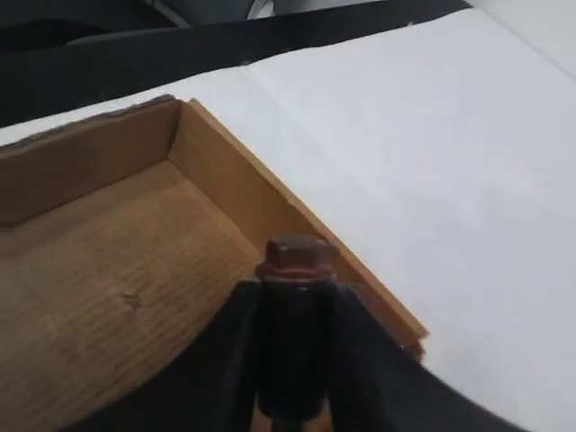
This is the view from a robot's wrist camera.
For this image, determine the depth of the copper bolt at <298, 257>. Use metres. 0.107
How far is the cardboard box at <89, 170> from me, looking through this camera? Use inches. 7.9
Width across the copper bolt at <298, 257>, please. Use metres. 0.019
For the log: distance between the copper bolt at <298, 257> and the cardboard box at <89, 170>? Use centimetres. 13.3
